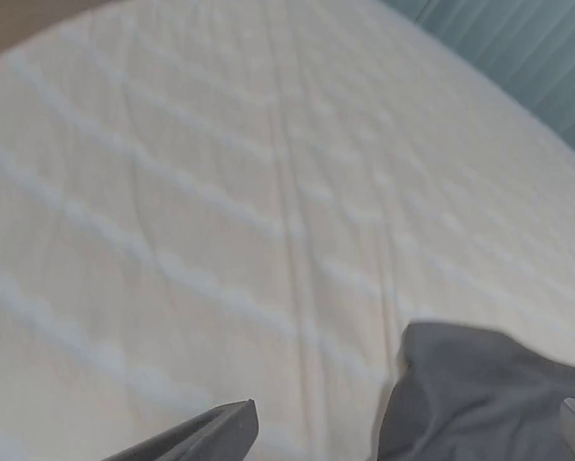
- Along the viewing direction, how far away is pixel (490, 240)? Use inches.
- 15.5 in
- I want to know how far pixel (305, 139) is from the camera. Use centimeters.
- 38.2 cm
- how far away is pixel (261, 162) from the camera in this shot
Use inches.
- 13.3 in
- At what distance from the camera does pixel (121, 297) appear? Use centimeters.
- 22.2 cm
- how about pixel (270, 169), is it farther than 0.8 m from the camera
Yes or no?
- no
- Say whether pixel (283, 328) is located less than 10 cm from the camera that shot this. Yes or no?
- no
